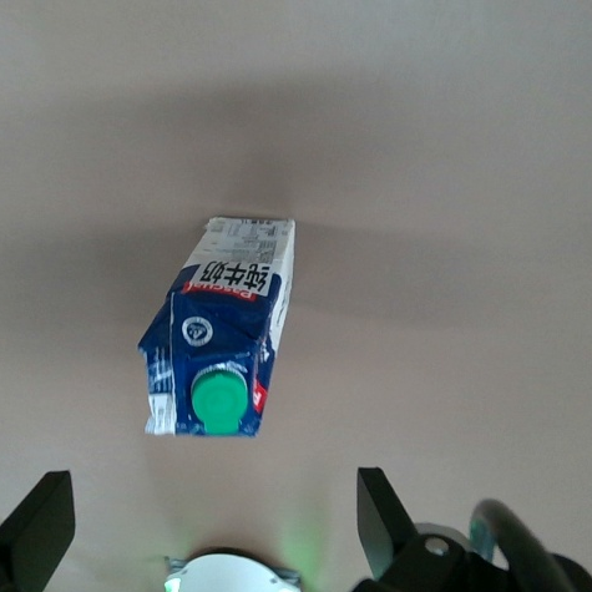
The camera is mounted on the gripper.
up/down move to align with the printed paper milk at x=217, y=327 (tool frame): Up: 33 millimetres.
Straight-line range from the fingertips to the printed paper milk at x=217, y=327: 116 millimetres.
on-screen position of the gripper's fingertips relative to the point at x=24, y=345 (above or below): Below.
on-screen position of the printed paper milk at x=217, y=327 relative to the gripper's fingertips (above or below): Above.
